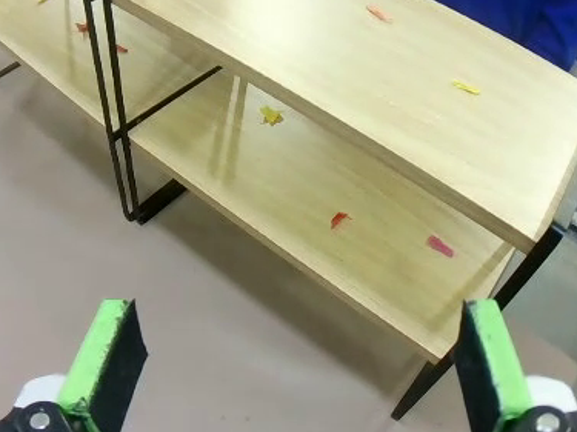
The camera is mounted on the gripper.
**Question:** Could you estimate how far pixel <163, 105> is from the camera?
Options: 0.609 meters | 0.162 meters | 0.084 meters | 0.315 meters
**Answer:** 0.609 meters

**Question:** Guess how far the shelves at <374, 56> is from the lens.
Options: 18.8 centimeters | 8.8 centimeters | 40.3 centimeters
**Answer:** 40.3 centimeters

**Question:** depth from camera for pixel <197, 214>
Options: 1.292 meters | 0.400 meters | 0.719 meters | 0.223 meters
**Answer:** 0.719 meters

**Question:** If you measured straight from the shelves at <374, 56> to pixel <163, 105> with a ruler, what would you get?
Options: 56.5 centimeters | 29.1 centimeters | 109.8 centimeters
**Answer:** 29.1 centimeters

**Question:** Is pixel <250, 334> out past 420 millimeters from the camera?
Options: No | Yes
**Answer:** Yes

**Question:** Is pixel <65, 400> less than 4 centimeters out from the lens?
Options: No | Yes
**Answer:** No

